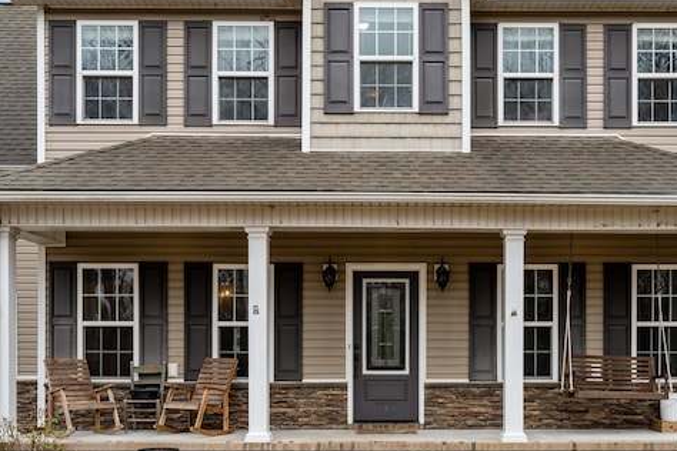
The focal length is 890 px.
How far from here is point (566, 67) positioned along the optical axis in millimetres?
11303

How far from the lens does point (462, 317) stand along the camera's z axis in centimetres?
1121

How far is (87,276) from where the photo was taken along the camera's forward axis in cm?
1154

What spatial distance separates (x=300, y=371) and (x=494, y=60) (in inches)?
185

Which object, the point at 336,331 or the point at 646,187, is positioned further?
the point at 336,331

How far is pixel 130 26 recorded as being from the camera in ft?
37.9

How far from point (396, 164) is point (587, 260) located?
292 cm

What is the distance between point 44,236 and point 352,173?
12.9 ft

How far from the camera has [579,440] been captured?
961 centimetres

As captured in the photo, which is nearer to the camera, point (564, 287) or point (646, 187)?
point (646, 187)

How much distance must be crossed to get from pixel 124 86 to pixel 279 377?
421cm

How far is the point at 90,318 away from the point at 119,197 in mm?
2712

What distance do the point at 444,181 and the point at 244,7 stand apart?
147 inches

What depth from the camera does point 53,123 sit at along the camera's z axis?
1158cm

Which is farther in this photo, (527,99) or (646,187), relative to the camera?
(527,99)

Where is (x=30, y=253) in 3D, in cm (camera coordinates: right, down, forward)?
(-403, 37, 1192)

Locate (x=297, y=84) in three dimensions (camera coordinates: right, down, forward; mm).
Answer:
(-520, -1805, 11470)

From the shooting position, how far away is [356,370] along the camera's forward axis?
36.8 ft

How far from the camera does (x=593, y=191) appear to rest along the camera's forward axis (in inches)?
366

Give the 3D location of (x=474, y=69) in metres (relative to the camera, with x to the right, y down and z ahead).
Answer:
(1.75, -2.01, 11.37)

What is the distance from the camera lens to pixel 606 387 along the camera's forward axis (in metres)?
10.5
